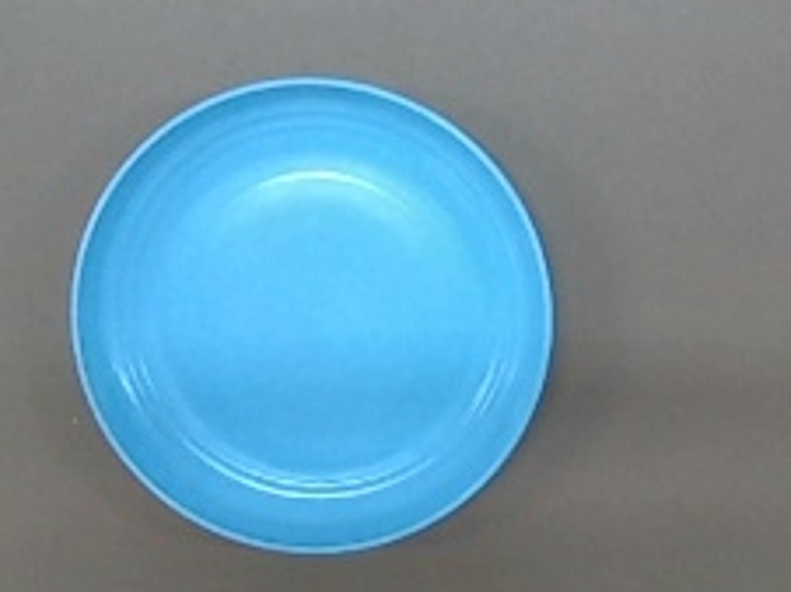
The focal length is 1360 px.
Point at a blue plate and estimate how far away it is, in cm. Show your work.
Pixel: (316, 320)
Edges: (141, 145), (480, 484)
Size in the image = sqrt((480 - 141)^2 + (484 - 145)^2) = 479 px
True size ≈ 19.8 cm
Distance from the camera = focal length * true size / size in the image = 1360 * 19.8 / 479 = 56.2 cm
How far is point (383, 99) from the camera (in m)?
0.550
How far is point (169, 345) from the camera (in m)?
0.578
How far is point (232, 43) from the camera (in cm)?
57.1
